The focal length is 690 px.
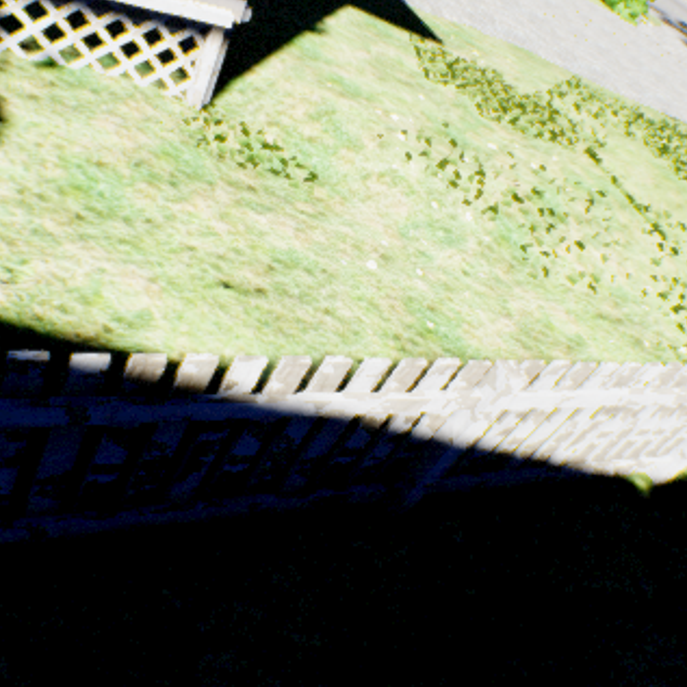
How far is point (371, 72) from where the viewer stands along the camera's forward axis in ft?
25.5

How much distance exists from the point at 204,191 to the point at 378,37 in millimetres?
4622

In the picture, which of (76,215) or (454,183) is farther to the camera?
(454,183)

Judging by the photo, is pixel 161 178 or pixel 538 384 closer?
pixel 538 384

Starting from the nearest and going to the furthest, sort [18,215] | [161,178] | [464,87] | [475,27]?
[18,215] → [161,178] → [464,87] → [475,27]

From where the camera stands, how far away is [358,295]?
5.29 meters

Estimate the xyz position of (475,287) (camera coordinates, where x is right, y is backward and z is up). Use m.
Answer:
(1.20, -6.25, 0.54)

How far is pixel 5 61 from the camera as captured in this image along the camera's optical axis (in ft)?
17.2

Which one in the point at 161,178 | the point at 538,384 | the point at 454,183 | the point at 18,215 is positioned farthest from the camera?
the point at 454,183

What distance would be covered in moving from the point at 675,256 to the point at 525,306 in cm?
310

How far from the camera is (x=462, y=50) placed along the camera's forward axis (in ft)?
32.2

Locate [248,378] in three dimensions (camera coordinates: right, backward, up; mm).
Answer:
(-363, -2697, -116)

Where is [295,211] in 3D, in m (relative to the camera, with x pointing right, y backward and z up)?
(-0.40, -5.73, 1.13)

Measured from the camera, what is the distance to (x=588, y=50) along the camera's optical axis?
15638mm

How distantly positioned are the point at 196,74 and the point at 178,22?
0.51m

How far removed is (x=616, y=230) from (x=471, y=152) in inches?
77.8

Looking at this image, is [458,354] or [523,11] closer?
[458,354]

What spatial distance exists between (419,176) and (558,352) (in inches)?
82.2

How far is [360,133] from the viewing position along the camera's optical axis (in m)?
6.61

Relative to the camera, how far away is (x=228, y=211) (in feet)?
17.3

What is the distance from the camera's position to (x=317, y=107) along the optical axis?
21.7 feet

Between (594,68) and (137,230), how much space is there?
13.0 meters

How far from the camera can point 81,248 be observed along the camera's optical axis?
14.5 feet
